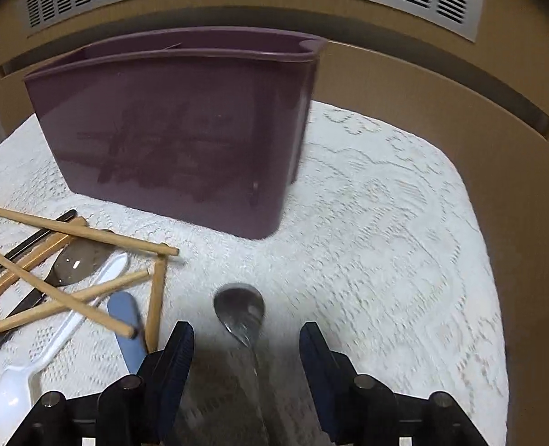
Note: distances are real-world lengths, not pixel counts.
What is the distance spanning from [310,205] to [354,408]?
0.467ft

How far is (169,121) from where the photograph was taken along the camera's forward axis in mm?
123

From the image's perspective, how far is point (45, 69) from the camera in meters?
0.128

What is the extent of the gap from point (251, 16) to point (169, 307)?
28.4cm

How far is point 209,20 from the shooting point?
24.1 centimetres

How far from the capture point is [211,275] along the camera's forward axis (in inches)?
5.81

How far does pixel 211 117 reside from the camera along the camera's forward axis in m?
0.118

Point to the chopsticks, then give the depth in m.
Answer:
[80, 232], 0.142 m

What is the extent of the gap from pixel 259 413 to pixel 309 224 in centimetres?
11.6

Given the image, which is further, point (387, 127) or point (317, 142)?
point (387, 127)

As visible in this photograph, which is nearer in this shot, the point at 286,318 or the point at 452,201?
the point at 286,318

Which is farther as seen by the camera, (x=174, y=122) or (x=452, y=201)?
(x=452, y=201)

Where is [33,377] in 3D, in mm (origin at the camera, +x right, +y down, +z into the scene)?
(-122, 76, 85)

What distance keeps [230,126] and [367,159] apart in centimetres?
15.6

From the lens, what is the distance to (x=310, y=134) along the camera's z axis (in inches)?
9.87

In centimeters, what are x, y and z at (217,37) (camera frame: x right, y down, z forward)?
(-3.4, -12.6, 15.5)

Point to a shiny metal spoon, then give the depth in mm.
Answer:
(241, 313), 133 mm

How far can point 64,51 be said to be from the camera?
26.7cm

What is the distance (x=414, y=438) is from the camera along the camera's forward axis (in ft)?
0.181
